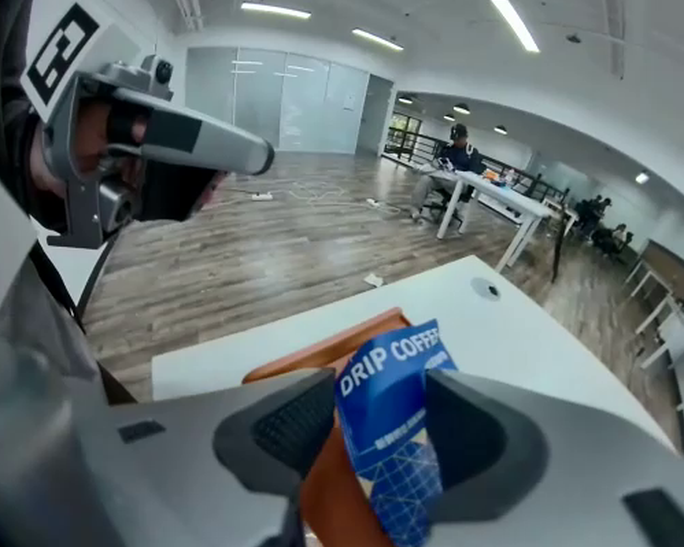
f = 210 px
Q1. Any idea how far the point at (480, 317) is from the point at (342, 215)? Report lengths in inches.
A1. about 80.2 in

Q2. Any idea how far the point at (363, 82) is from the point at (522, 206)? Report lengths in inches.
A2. about 207.6 in

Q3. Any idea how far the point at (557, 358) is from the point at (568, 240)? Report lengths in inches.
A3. about 223.3 in

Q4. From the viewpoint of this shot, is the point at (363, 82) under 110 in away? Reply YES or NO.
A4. NO

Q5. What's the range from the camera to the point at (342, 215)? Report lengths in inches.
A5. about 86.0 in

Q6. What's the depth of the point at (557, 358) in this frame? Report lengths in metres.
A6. about 0.216 m

